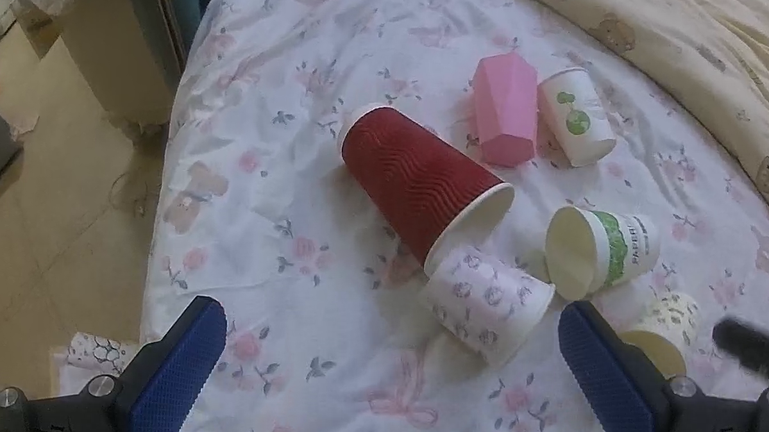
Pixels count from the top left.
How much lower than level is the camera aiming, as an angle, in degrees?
~62 degrees
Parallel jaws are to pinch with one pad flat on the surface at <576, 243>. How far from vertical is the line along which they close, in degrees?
~90 degrees
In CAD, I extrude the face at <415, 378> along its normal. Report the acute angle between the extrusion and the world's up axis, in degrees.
~0 degrees
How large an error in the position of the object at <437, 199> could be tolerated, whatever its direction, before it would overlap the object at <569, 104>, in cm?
~11.7 centimeters
